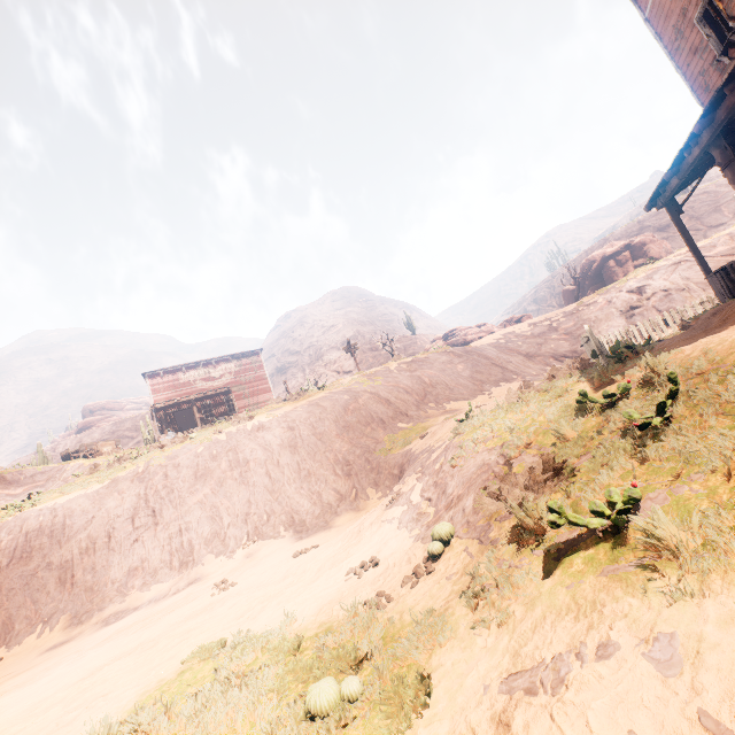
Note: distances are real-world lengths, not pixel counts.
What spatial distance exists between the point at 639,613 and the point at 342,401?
18113 millimetres

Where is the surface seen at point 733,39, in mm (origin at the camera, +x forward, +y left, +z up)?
(8734, -8693, 7793)

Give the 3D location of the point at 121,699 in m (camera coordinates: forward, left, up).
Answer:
(5.47, 3.67, -4.95)

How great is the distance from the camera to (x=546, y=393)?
26.8 ft

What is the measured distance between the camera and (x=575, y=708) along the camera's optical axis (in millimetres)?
2098

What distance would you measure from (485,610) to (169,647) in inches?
256

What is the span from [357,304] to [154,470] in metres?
62.8

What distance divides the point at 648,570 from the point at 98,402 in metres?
83.7

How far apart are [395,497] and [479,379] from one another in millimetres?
13512

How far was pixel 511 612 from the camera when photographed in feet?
10.7

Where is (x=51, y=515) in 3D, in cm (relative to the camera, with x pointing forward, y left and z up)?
(1470, 1266, -590)

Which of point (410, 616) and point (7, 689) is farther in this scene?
point (7, 689)

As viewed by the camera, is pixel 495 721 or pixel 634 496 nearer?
pixel 495 721

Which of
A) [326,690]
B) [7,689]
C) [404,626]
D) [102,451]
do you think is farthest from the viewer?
[102,451]

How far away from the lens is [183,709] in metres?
4.08

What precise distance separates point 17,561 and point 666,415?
19.9 metres

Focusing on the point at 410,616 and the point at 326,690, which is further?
the point at 410,616

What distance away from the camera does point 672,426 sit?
12.4ft

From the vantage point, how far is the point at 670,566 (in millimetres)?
2473

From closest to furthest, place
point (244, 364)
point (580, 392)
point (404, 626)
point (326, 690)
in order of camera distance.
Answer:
1. point (326, 690)
2. point (404, 626)
3. point (580, 392)
4. point (244, 364)

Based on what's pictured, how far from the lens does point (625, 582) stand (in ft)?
8.64

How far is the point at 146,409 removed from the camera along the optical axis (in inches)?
2768

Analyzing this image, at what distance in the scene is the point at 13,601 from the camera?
1262 centimetres
